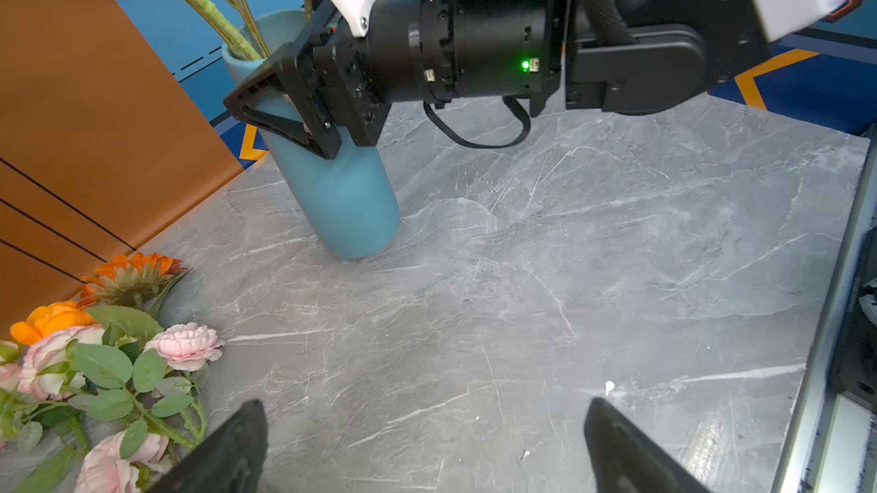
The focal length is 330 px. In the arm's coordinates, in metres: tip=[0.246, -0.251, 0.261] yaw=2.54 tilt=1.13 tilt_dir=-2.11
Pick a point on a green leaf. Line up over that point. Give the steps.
Green leaf: at (105, 365)
Where the gripper would land: (461, 474)
Offset right in the picture ≈ -0.335 m
Offset up in the picture ≈ 0.083 m
Picture right, in the arm's axes = (cos(yaw), sin(yaw)) = (cos(2.54), sin(2.54)) = (-0.824, 0.566)
Picture up, in the arm's axes = (-sin(yaw), cos(yaw)) = (-0.566, -0.824)
Move = offset right × picture right + offset up × picture up = -0.335 × (-0.824, 0.566) + 0.083 × (-0.566, -0.824) = (0.229, -0.258) m
Goal = tip + move = (0.246, -0.251) + (0.229, -0.258) = (0.475, -0.509) m
Distance to move = √(0.229² + (-0.258)²) = 0.345 m
Lined up already (within 0.02 m)? 0.345 ≥ 0.02, so no
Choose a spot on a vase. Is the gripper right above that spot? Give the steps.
Vase: at (342, 191)
Where the gripper would land: (461, 474)
Offset right in the picture ≈ -0.087 m
Offset up in the picture ≈ 0.194 m
Picture right, in the arm's axes = (cos(yaw), sin(yaw)) = (cos(2.54), sin(2.54)) = (-0.824, 0.566)
Picture up, in the arm's axes = (-sin(yaw), cos(yaw)) = (-0.566, -0.824)
Move = offset right × picture right + offset up × picture up = -0.087 × (-0.824, 0.566) + 0.194 × (-0.566, -0.824) = (-0.038, -0.209) m
Goal = tip + move = (0.246, -0.251) + (-0.038, -0.209) = (0.208, -0.460) m
Distance to move = √((-0.038)² + (-0.209)²) = 0.212 m
Lined up (within 0.02 m)? 0.212 ≥ 0.02, so no
